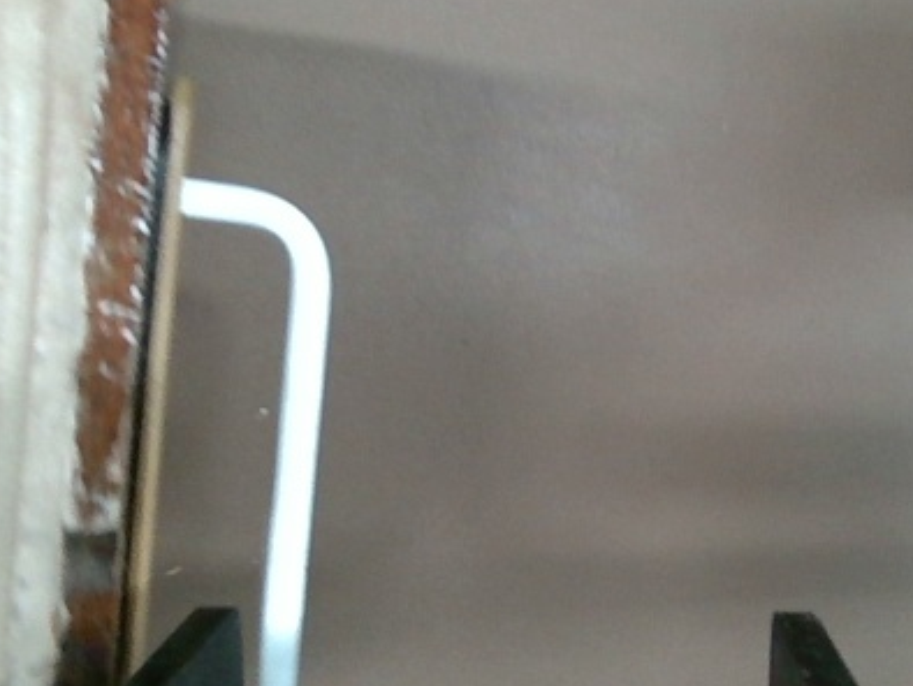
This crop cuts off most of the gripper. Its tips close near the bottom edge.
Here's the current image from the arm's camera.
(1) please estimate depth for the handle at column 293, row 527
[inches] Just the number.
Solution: 12.7
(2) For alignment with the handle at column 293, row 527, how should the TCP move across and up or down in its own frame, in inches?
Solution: 3.4 to the left, then 1.0 down
